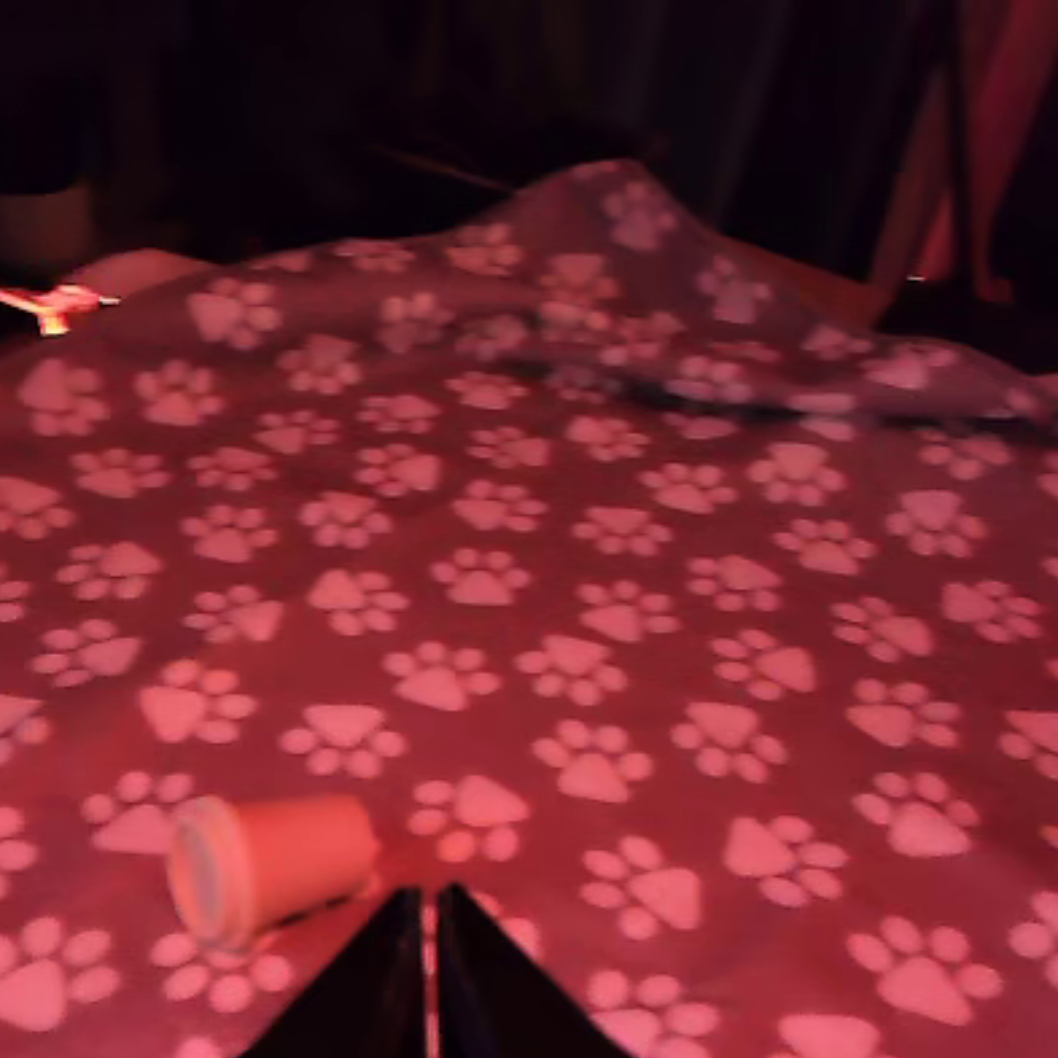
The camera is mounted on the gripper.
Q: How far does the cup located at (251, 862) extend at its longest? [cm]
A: approximately 4.9cm
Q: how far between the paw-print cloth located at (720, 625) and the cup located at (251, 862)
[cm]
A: approximately 19.3cm
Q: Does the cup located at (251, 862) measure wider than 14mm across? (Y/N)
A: Y
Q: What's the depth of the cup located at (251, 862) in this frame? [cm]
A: approximately 27.5cm
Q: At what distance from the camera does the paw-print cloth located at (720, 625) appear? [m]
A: approximately 0.395m
